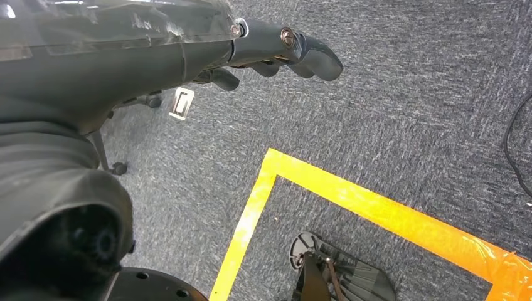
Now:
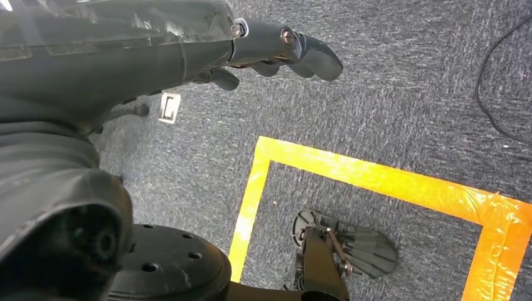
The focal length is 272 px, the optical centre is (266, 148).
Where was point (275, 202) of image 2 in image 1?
[276, 219]
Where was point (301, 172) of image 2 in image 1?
[307, 193]
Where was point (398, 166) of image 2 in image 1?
[409, 204]
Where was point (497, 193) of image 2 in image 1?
[513, 253]
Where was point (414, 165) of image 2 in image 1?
[426, 206]
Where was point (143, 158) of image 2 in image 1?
[150, 150]
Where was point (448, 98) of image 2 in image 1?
[473, 142]
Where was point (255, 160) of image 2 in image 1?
[261, 171]
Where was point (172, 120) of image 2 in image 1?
[182, 116]
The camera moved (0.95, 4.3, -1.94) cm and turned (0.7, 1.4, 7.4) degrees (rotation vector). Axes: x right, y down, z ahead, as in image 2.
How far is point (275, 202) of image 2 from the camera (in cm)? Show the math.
Same point in image 1: (276, 219)
Lens distortion: small
With the camera's turn undone = (276, 219) rotated by (-0.7, -1.4, -7.4) degrees = (279, 221)
Disparity in y = 221 - 202 = 19 px
Pixels from centre = 221 - 148 = 73 px
Depth = (focal length * move down - pixels from centre * move ahead) / disparity = (272 * 4.3 - 73 * (-1.94)) / 19 = (1169.6 - (-141.62)) / 19 = 1311.22 / 19 = 69.0 cm
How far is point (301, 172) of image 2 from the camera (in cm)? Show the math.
Same point in image 1: (307, 193)
Lens distortion: small
With the camera's turn undone = (307, 193) rotated by (-0.7, -1.4, -7.4) degrees = (306, 191)
Disparity in y = 191 - 172 = 19 px
Pixels from centre = 191 - 148 = 43 px
Depth = (focal length * move down - pixels from centre * move ahead) / disparity = (272 * 4.3 - 43 * (-1.94)) / 19 = (1169.6 - (-83.42)) / 19 = 1253.02 / 19 = 65.9 cm
